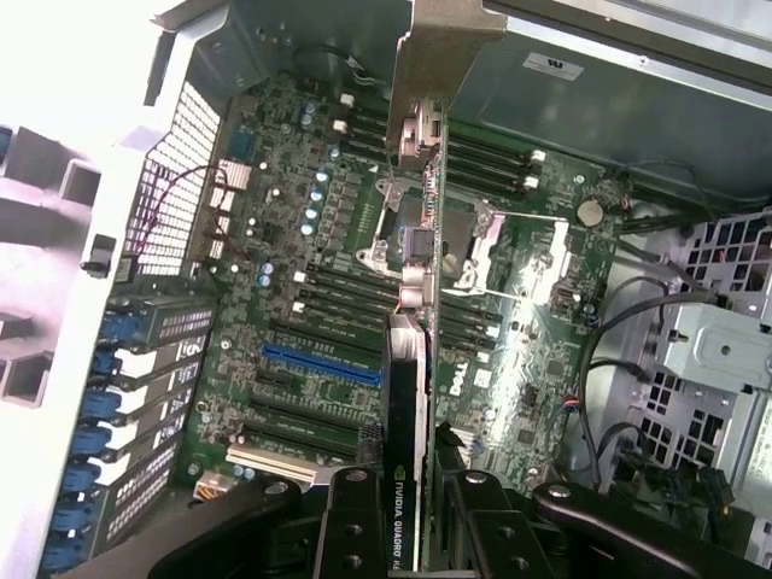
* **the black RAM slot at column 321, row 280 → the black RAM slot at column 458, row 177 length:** 5.2 inches
